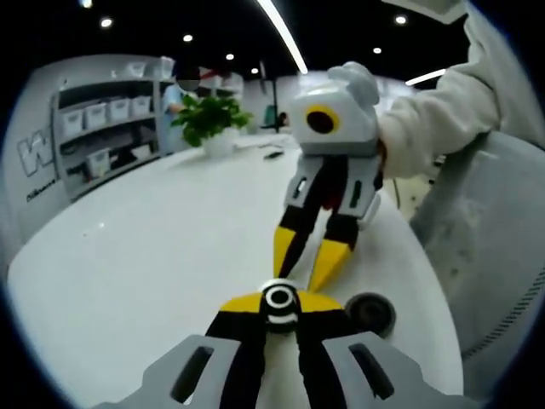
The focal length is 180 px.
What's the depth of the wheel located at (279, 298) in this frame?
12 centimeters

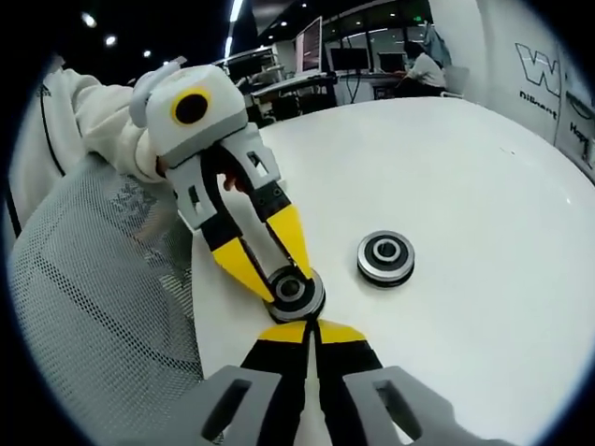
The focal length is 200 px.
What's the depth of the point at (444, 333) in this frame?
9 centimeters

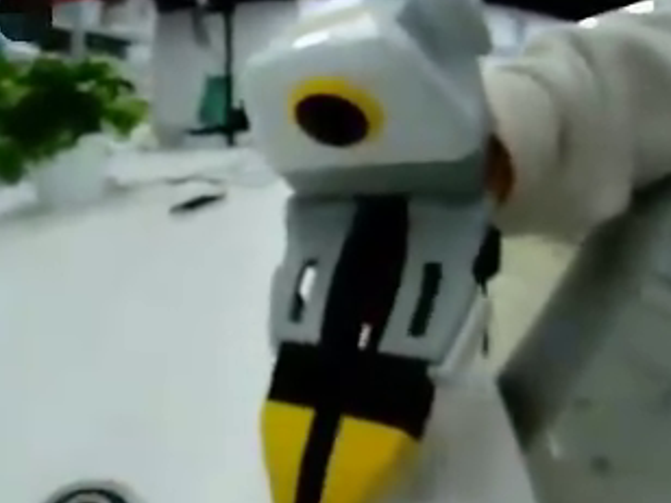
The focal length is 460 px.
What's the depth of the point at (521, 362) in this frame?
26 centimeters

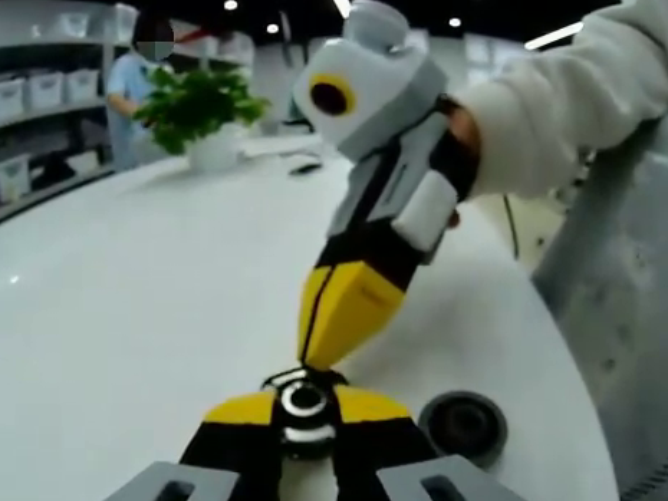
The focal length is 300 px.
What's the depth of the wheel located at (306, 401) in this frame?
12 centimeters

